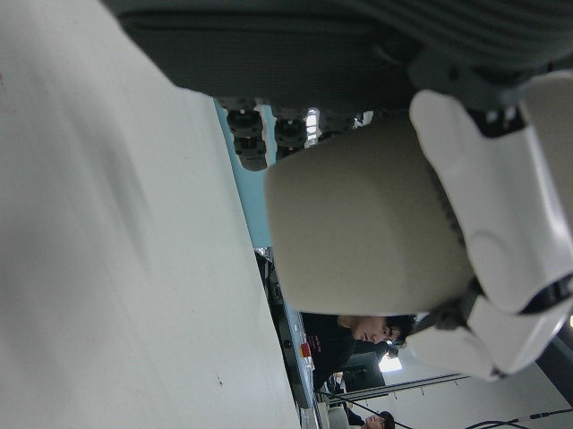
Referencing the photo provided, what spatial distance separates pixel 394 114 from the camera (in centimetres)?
11.4

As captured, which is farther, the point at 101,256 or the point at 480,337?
the point at 101,256

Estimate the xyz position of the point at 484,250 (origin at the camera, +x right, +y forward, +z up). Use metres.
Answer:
(0.039, 0.082, -0.007)

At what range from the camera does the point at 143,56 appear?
33.7 centimetres

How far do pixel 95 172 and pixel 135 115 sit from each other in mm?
87

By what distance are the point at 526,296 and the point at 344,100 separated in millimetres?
55

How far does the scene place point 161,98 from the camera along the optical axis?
0.361m

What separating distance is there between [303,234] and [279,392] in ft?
1.942

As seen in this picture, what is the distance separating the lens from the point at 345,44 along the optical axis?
0.252 ft

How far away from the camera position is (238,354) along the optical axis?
443 mm

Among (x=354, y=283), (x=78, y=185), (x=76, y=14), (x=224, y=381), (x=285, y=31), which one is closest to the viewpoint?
(x=285, y=31)

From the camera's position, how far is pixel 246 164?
185 millimetres

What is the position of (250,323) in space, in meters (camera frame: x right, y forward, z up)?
(-0.048, 0.528, -0.141)

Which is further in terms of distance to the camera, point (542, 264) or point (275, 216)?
point (275, 216)

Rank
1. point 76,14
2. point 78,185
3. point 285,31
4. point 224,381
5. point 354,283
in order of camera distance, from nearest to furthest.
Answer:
point 285,31 → point 354,283 → point 78,185 → point 76,14 → point 224,381

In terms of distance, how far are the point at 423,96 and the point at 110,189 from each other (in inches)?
8.00

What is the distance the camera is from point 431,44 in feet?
0.214

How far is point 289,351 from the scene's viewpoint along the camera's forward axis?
2.775 ft

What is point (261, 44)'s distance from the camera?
0.257ft

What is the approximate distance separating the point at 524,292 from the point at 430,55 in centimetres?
4.7

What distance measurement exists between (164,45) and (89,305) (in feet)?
0.501

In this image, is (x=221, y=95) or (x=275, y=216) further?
(x=275, y=216)

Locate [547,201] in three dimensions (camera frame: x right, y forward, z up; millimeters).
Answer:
(47, 75, 2)
